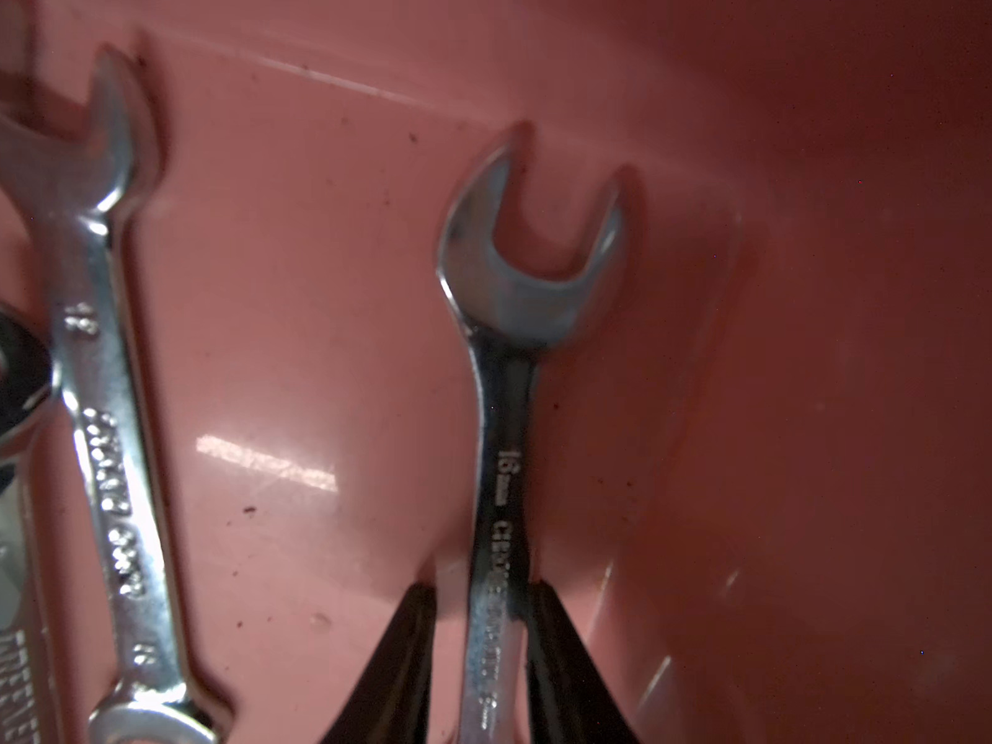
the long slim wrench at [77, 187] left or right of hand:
left
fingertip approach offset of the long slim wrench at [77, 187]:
0.007 metres
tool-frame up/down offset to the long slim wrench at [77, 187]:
up: 0.083 metres
